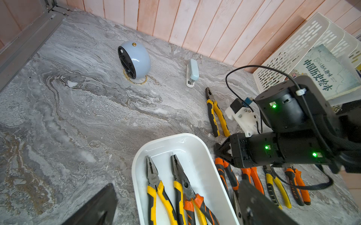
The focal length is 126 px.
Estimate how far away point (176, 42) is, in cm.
54.6
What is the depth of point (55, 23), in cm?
38.6
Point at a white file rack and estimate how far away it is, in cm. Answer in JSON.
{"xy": [289, 49], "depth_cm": 47.4}
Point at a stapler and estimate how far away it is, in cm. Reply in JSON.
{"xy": [192, 73], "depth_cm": 40.8}
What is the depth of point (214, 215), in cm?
24.9
